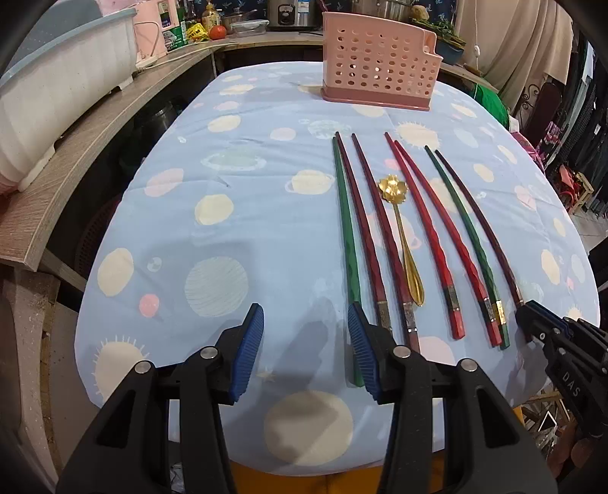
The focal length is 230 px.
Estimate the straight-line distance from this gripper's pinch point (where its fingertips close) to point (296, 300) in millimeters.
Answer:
19

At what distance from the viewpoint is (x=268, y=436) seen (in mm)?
102

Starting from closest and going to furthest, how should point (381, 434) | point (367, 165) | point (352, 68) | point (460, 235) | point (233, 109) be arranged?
point (381, 434)
point (460, 235)
point (367, 165)
point (352, 68)
point (233, 109)

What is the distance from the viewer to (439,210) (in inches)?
7.38

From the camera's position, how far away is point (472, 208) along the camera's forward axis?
19.3 cm

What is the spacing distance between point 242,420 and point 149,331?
89mm

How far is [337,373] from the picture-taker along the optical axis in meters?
0.124

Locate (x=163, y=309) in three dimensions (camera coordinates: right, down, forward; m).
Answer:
(-0.101, 0.046, 0.141)

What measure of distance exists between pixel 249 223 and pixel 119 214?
15.2 centimetres

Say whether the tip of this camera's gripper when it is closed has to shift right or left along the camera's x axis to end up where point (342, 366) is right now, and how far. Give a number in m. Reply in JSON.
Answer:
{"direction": "right", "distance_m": 0.023}

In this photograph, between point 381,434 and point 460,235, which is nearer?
point 381,434

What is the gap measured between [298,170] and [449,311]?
0.177 m

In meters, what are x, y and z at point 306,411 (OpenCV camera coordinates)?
(0.001, 0.096, 0.111)

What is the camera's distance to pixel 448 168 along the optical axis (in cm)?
22.3

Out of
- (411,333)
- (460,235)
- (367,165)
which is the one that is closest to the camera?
(411,333)

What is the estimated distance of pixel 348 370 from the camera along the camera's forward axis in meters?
0.124

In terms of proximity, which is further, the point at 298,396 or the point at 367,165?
the point at 367,165

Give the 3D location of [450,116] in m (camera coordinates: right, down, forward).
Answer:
(0.255, -0.228, 0.305)

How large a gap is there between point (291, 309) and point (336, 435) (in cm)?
8.6

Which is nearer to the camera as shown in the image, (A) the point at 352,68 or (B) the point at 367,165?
(B) the point at 367,165

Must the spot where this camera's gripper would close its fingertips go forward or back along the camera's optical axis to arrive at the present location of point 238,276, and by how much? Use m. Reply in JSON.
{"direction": "forward", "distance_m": 0.026}

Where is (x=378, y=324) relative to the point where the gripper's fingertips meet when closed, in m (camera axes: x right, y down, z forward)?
(0.047, 0.015, 0.008)

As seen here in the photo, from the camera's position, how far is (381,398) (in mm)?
64

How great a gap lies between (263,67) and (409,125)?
388mm

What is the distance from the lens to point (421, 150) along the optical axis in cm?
23.9

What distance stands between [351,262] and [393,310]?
44 millimetres

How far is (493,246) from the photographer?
16.9cm
